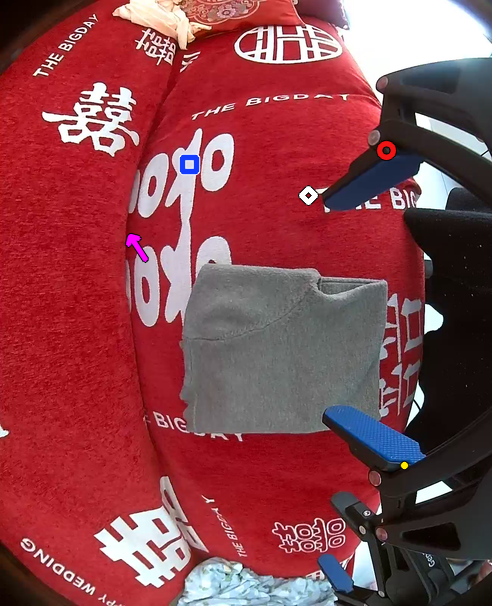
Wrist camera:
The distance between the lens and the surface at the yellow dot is 6 centimetres.
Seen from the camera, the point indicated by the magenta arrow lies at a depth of 38 centimetres.
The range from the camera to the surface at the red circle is 6 centimetres.
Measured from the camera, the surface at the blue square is 34 centimetres away.
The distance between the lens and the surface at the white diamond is 30 centimetres.
